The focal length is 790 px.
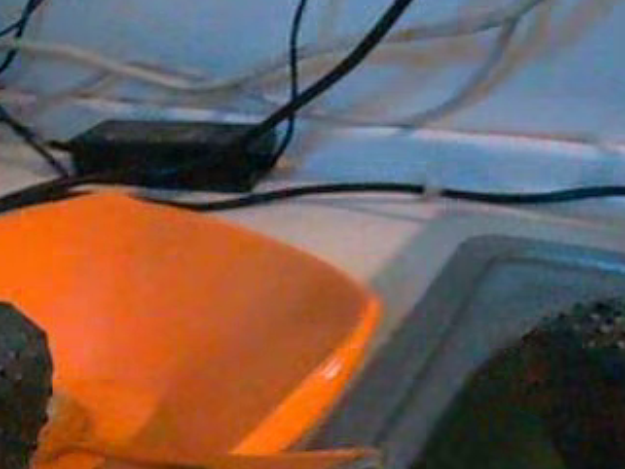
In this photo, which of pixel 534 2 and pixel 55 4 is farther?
pixel 55 4

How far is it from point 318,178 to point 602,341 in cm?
43.7

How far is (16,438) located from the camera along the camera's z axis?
0.083 meters

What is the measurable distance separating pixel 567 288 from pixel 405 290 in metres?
0.079

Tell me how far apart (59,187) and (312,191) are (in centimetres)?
16.4

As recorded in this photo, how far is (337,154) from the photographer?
1.706ft

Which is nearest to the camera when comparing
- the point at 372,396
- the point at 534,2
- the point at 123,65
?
the point at 372,396

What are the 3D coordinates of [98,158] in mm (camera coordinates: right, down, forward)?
(-150, -52, 532)

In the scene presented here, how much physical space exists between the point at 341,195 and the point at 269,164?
0.178ft

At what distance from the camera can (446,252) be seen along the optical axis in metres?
0.430

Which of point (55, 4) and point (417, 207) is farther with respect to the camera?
point (55, 4)

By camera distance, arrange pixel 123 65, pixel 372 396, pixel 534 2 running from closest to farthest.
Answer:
pixel 372 396
pixel 534 2
pixel 123 65

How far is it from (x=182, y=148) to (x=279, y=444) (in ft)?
1.164

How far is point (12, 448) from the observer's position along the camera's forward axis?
3.25 inches

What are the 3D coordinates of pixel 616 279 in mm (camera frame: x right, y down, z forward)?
(149, 23, 401)

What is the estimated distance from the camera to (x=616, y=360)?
0.289ft

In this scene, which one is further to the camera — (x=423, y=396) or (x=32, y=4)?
(x=32, y=4)

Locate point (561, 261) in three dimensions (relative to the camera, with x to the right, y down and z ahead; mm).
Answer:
(127, 15, 415)

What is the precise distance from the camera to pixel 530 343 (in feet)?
0.352

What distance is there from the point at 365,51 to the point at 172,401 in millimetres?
224

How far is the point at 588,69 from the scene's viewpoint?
0.443 metres

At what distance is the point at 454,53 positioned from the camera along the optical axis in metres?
0.467

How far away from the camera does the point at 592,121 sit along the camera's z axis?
1.501 ft
